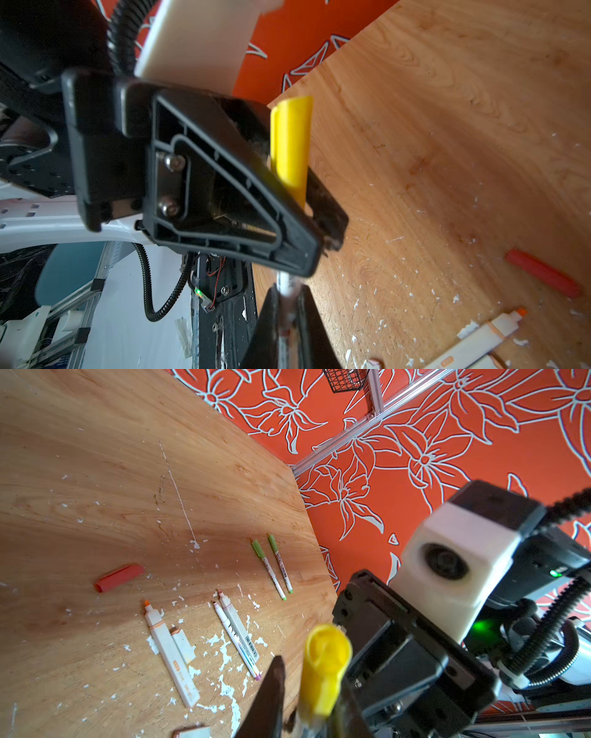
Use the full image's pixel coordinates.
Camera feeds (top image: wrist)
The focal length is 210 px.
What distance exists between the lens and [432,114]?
0.939ft

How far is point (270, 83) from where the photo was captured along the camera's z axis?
0.530 m

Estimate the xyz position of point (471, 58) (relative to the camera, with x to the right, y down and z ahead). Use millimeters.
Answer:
(256, -157, 289)

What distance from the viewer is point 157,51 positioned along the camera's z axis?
9.2 centimetres

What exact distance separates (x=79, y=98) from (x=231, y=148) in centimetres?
5.7

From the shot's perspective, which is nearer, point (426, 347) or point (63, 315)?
point (426, 347)

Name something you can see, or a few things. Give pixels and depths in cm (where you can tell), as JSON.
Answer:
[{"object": "red pen cap", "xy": [544, 277]}, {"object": "yellow pen cap", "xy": [290, 143]}, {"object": "white pen", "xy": [285, 282], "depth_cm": 7.7}]

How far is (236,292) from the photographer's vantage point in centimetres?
32.7

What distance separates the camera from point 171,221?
3.57 inches

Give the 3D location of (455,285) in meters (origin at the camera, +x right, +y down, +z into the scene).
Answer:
(0.163, 0.098, 0.204)

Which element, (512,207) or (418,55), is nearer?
(512,207)

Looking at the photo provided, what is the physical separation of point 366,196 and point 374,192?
0.038 ft

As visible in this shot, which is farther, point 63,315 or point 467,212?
point 63,315

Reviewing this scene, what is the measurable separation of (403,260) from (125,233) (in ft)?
1.104

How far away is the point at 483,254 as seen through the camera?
0.202 metres

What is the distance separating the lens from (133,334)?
1.386 ft

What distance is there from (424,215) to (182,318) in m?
0.419

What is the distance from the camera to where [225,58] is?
0.111 metres
